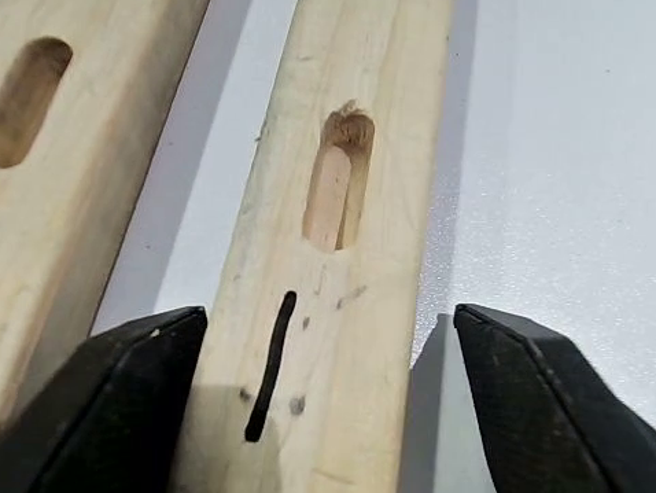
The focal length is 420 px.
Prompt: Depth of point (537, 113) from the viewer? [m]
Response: 0.134

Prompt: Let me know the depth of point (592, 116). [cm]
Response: 13.3

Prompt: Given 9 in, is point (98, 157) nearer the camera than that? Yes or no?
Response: yes

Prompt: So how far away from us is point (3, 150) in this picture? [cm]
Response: 10.3

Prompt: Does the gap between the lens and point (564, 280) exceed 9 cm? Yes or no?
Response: yes

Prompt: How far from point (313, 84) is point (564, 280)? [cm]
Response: 8.3

